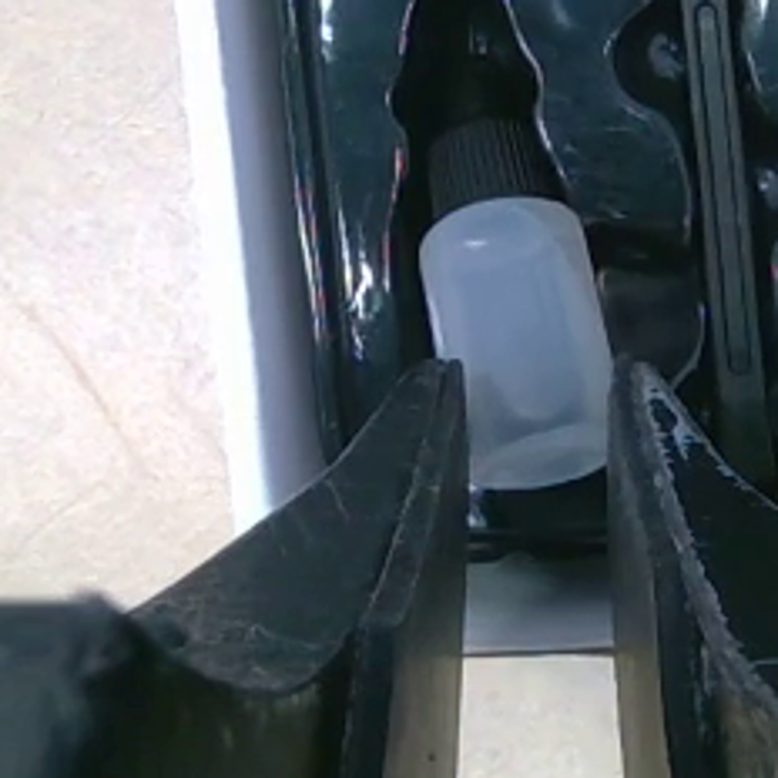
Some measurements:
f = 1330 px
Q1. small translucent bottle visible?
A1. yes

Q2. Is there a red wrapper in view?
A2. no

